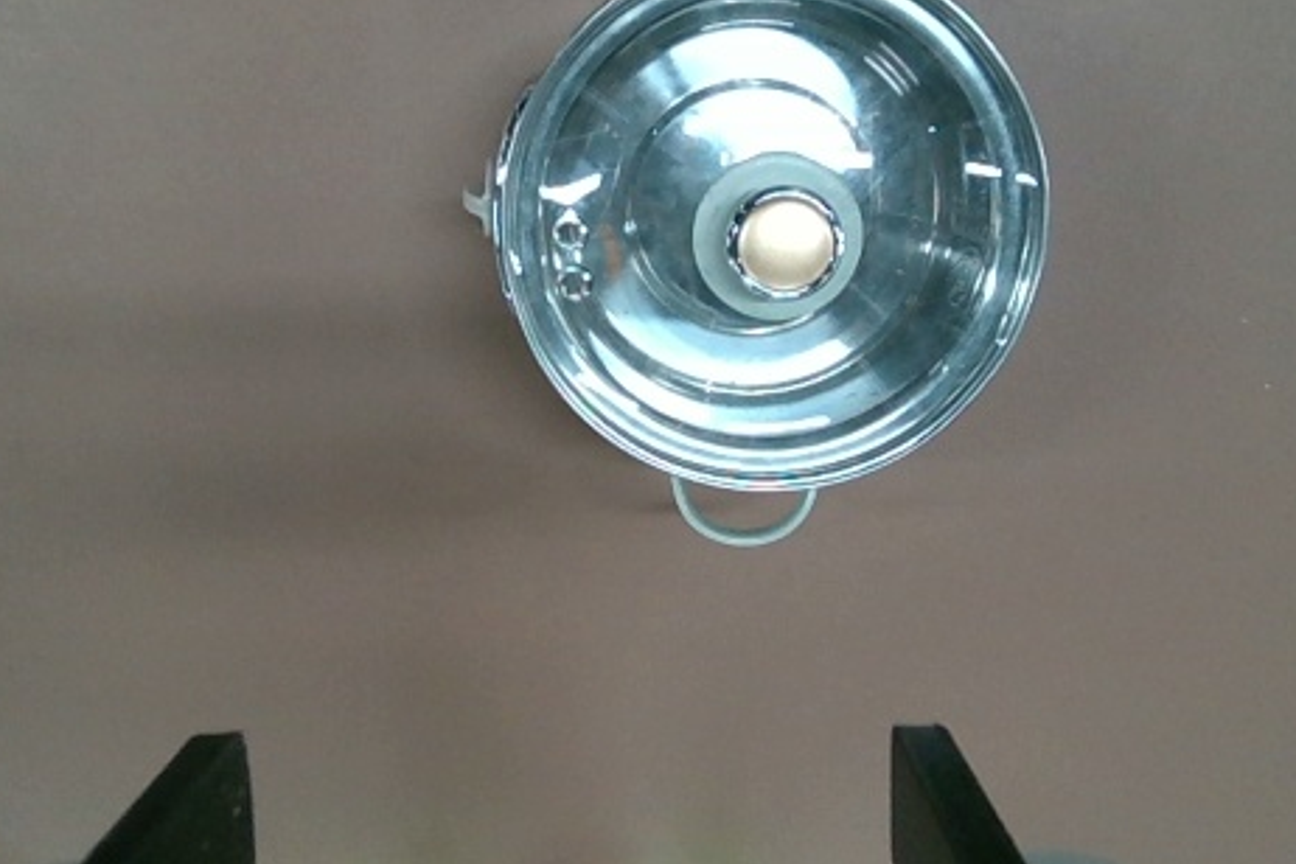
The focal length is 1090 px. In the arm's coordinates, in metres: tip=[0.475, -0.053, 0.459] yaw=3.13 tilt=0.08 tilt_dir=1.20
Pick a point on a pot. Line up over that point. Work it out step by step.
Pot: at (764, 200)
Going straight down, the gripper lands at: (635, 327)
Error right in the image ≈ 0.053 m
Error up in the image ≈ 0.066 m
Image right, in the arm's axes = (cos(yaw), sin(yaw)) = (cos(3.13), sin(3.13)) = (-1.000, 0.012)
Image up, in the arm's axes = (-sin(yaw), cos(yaw)) = (-0.012, -1.000)
Move = error right × image right + error up × image up = 0.053 × (-1.000, 0.012) + 0.066 × (-0.012, -1.000) = (-0.054, -0.065) m
Target = tip + move = (0.475, -0.053) + (-0.054, -0.065) = (0.421, -0.118) m
Length of the move = √((-0.054)² + (-0.065)²) = 0.085 m
Lined up to begin with (within 0.02 m)? 0.085 ≥ 0.02, so no
